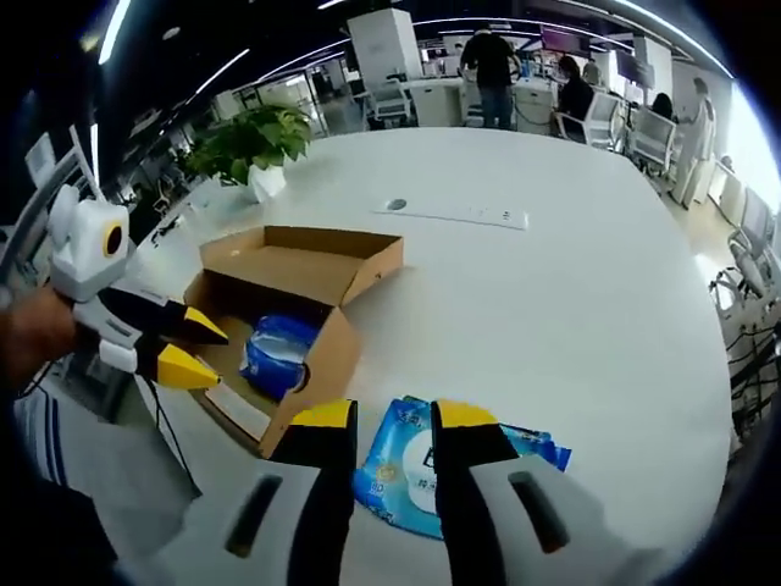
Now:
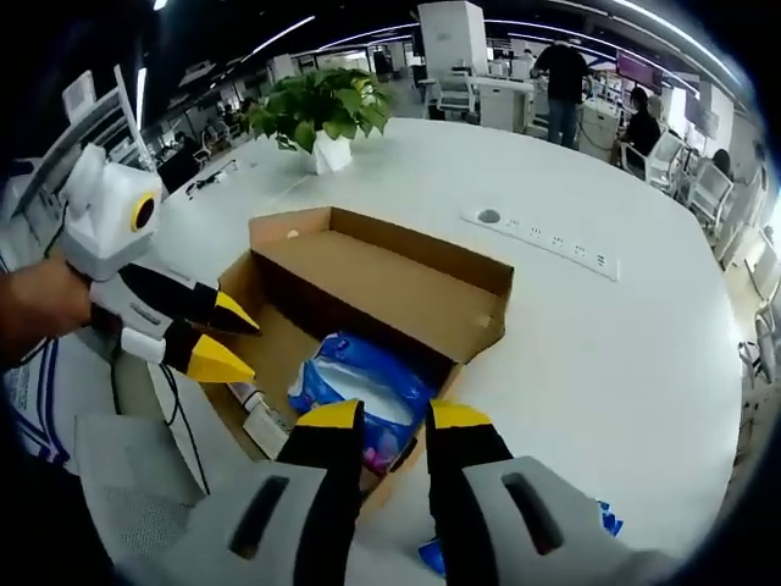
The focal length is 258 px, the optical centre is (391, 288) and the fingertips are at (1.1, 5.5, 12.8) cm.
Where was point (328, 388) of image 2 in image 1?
[263, 355]
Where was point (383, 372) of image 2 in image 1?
[297, 333]
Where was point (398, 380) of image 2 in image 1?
[305, 334]
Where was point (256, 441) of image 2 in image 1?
[223, 411]
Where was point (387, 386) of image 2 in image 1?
[300, 342]
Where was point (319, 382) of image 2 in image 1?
[257, 353]
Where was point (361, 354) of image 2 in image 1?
[280, 323]
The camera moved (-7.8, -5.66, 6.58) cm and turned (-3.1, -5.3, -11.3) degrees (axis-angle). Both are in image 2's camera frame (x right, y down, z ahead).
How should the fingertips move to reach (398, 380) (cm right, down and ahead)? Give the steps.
Match in image 1: (305, 334)
Lens distortion: small
Without the rotation = (305, 334) rotated by (3.1, 5.3, 11.3) degrees = (325, 304)
Disparity in y = 304 - 380 = -76 px
Pixels from centre = 304 - 288 = 16 px
Depth = (focal length · move down - pixels from centre · move ahead) / disparity = (258 · (-5.66) - 16 · 6.58) / (-76) = (-1460.28 - 105.28) / (-76) = -1565.56 / (-76) = 20.6 cm
Right of the camera ≈ 0.6 cm
Down from the camera ≈ 7.7 cm
Offset = (right, down, depth) - fingertips = (0.6, 7.7, 20.6) - (1.1, 5.5, 12.8) = (-0.5, 2.2, 7.8) cm
Between the fingers? no
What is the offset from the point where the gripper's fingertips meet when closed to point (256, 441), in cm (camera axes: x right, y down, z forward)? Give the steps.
Match in image 1: (223, 411)
Lens distortion: too large to triangulate
Depth by eye ≈ 16.7 cm
Right of the camera ≈ -11.3 cm
Down from the camera ≈ 12.9 cm
Offset = (right, down, depth) - fingertips = (-11.3, 12.9, 16.7) - (1.1, 5.5, 12.8) = (-12.4, 7.4, 3.9) cm
Between the fingers? no
